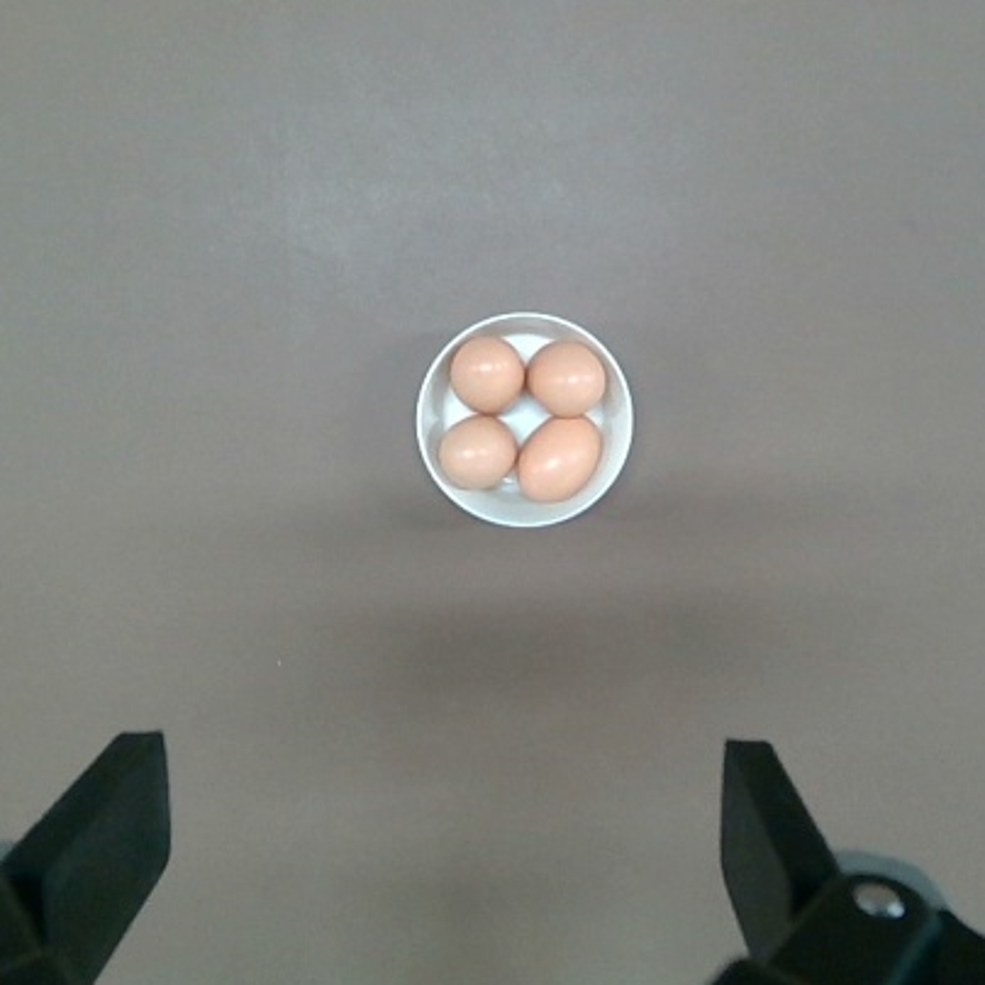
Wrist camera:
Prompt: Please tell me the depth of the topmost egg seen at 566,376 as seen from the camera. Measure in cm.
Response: 51.7cm

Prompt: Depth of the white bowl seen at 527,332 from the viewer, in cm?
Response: 54.9cm

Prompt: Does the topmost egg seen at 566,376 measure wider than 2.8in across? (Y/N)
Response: N

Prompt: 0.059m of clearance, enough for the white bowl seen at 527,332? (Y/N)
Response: N

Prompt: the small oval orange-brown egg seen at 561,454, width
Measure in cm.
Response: 4.4cm

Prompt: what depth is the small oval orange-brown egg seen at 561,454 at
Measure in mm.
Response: 524mm

